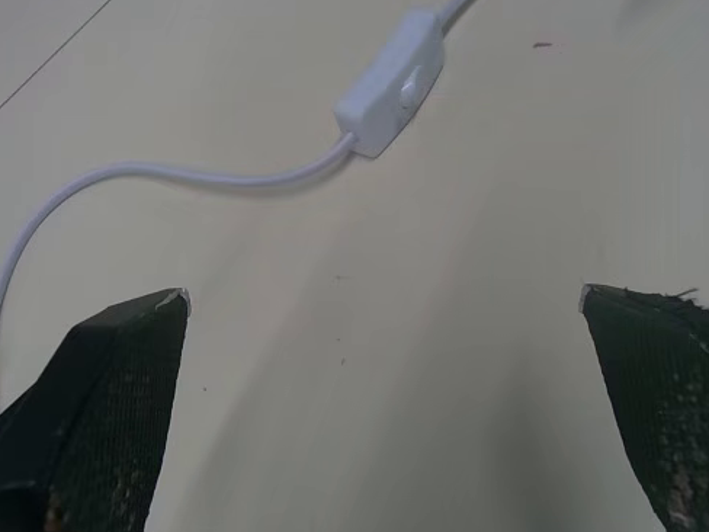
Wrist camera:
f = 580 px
[request] How far away from the viewer does the point at 407,519 sit?
[reply] 5.8 inches
[request] Depth reading at the point at 313,292?
[reply] 7.5 inches
[request] Tell me the distance between the point at 407,519 and the point at 284,271.
[reply] 3.5 inches
[request] What's the z-distance of the point at 106,439 from the camera?
[reply] 2.7 inches
[request] What's the z-distance of the point at 284,271 from the camera?
[reply] 7.8 inches
[request] Estimate how far from the lens the point at 510,470 is.
[reply] 5.7 inches
